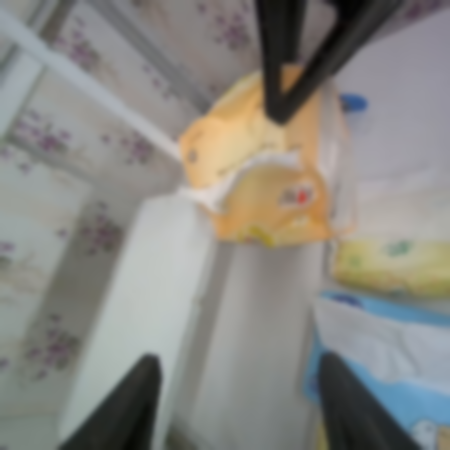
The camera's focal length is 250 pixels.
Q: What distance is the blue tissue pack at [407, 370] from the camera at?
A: I'd say 0.190 metres.
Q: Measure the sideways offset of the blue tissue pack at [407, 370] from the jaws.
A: It comes to 0.126 metres to the right.
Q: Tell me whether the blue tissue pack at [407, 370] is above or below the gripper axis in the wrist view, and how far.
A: Offset is 0.092 metres down.
